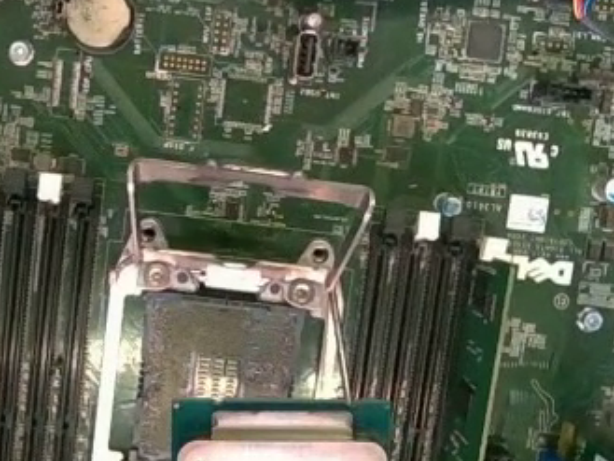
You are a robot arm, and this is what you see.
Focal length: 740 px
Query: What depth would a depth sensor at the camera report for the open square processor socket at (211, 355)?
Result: 24.2 centimetres
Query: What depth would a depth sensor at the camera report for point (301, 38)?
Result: 22.7 centimetres
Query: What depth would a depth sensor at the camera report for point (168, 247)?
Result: 24.1 centimetres
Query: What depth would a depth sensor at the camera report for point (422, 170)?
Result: 24.8 centimetres
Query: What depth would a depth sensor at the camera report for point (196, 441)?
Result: 15.0 centimetres
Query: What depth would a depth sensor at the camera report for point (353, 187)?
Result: 24.4 centimetres
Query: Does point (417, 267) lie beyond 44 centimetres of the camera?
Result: no
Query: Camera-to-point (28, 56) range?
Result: 22.8 centimetres
